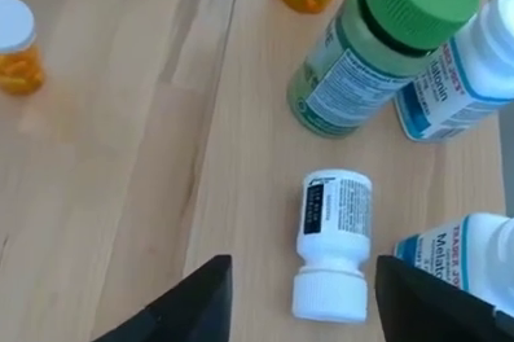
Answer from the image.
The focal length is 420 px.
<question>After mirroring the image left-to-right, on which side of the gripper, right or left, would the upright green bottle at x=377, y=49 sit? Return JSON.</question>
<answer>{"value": "left"}</answer>
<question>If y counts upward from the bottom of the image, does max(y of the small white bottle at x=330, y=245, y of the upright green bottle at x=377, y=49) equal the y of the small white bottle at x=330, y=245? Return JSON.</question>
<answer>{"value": "no"}</answer>
